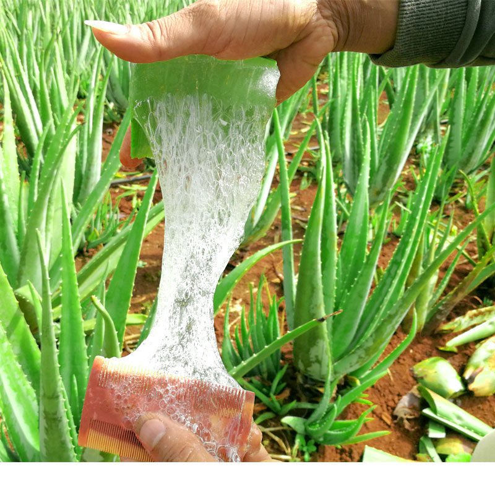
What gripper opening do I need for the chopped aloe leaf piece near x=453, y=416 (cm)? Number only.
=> 4.3
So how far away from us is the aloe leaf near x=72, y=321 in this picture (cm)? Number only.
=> 110.1
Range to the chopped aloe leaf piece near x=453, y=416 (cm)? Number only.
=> 144.7
